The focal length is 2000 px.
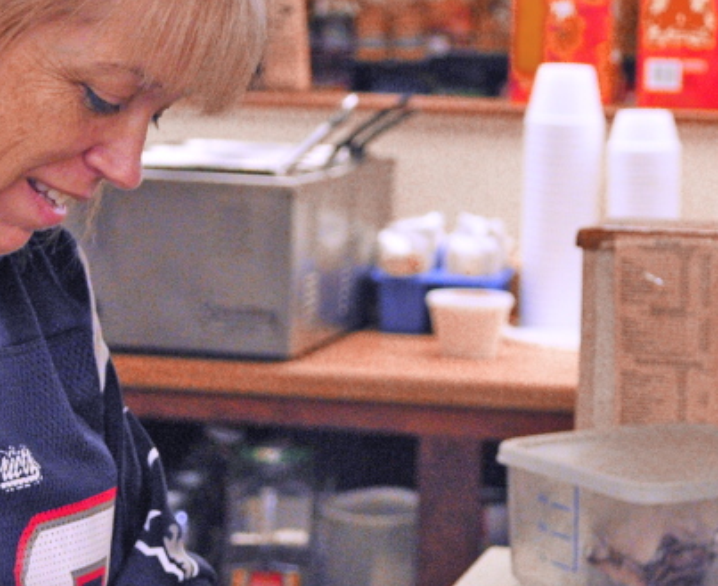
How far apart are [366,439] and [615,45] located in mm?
1047

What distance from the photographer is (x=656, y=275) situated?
256 cm

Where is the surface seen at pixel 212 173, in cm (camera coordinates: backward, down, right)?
(-342, -20, -25)

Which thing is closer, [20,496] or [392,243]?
[20,496]

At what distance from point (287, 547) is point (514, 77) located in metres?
1.28

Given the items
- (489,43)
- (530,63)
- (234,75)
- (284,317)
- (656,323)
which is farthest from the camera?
(489,43)

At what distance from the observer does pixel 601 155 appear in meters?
3.90

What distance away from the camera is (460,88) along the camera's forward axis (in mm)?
5164

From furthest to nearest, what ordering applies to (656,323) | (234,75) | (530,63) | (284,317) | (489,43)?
(489,43) → (530,63) → (284,317) → (656,323) → (234,75)

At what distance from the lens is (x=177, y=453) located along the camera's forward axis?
376 centimetres

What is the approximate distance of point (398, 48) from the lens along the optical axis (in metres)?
5.31

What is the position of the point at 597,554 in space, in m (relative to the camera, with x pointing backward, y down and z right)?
(-2.44, 0.32, 0.29)

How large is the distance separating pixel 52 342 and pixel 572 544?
38.4 inches

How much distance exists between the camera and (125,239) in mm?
3450

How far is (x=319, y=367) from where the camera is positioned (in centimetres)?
341

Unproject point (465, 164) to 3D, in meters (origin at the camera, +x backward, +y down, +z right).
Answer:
(-4.22, -0.26, 0.22)

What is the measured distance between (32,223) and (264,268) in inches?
75.4

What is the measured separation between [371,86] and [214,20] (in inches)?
154

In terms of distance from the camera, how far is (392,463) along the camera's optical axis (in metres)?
3.73

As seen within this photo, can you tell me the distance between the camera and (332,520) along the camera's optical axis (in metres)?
3.47

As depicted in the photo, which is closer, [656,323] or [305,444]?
[656,323]

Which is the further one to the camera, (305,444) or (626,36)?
(626,36)

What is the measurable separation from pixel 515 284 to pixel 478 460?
65 centimetres
